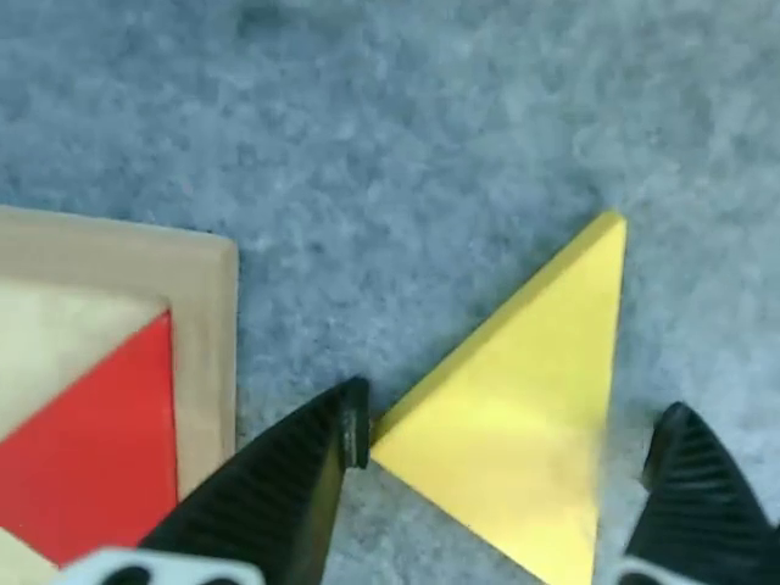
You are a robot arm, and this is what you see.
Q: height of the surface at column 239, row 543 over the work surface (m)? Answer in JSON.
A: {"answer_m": 0.041}
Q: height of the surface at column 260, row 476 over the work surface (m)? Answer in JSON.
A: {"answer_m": 0.028}
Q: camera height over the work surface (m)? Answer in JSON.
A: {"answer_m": 0.099}
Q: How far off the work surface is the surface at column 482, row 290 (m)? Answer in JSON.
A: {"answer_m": 0.000}
